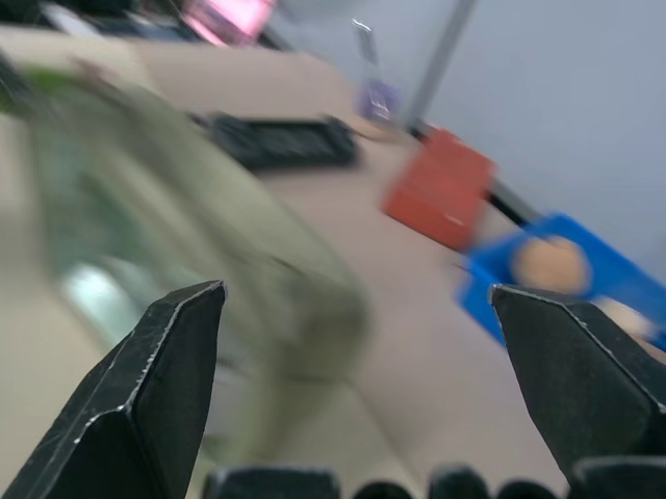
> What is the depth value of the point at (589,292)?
Looks like 0.519 m.
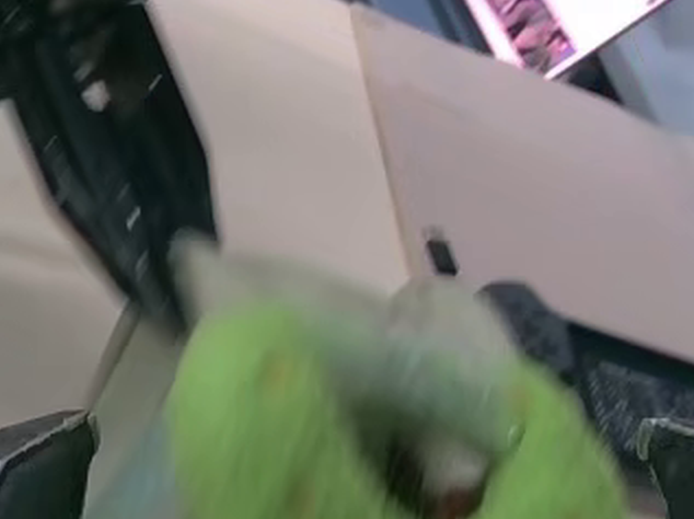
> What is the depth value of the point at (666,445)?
Looks like 0.100 m.
